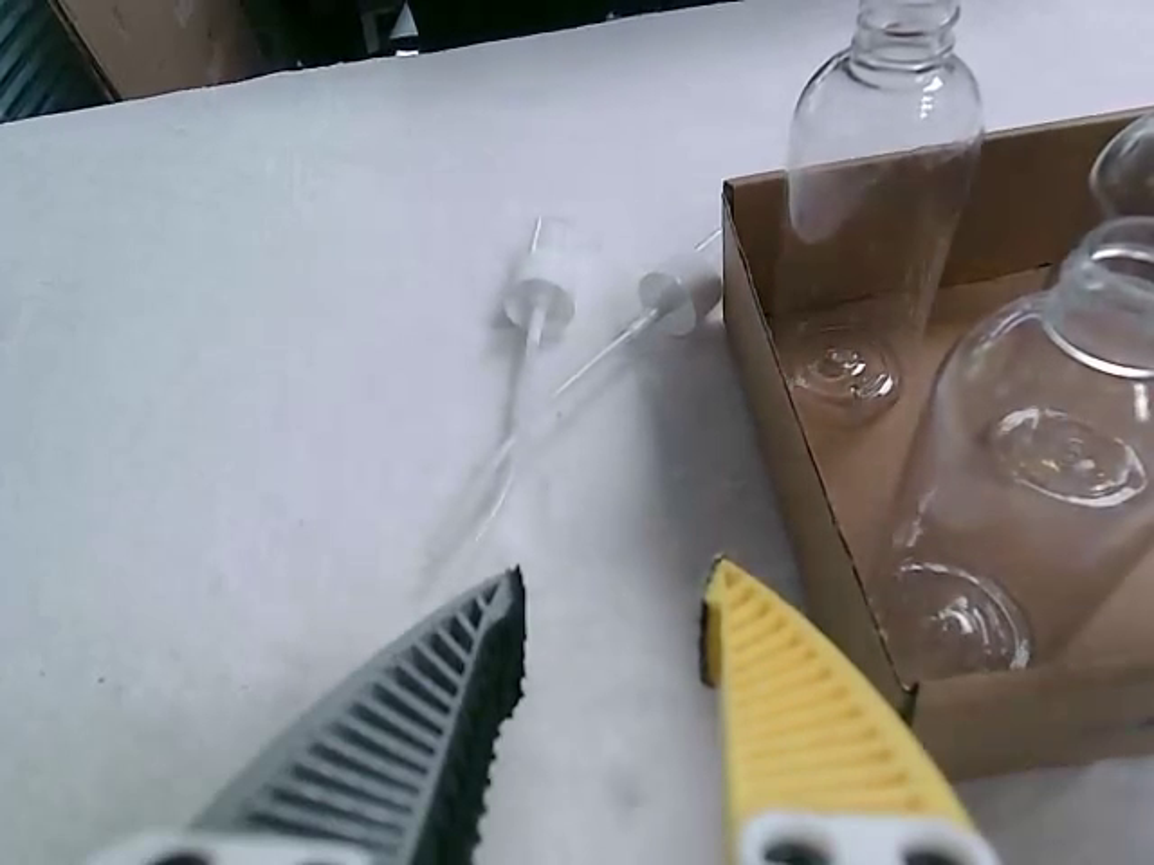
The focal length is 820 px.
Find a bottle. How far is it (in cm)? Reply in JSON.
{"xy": [888, 118], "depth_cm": 16.7}
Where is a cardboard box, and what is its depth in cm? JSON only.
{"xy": [146, 45], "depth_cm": 63.4}
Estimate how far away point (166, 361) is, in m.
0.265
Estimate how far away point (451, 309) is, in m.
0.268
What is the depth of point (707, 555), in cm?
21.1
